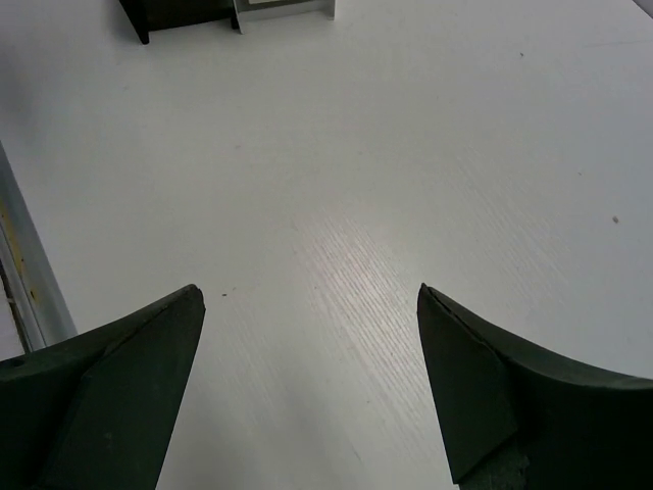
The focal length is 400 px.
The range from the camera to the point at <486, 254> is 37.0 centimetres.
The additional distance from the camera to the point at <503, 28>, beyond the point at <60, 207>, is 7.7 centimetres.
In camera coordinates, the point at <132, 201> has a depth of 38.2 centimetres.
The point at <593, 315> has a depth from the camera of 35.4 centimetres.
Looking through the camera, the point at <518, 449> is about 7.3 centimetres away.
The distance from the camera to the point at <589, 93> is 42.9 centimetres.
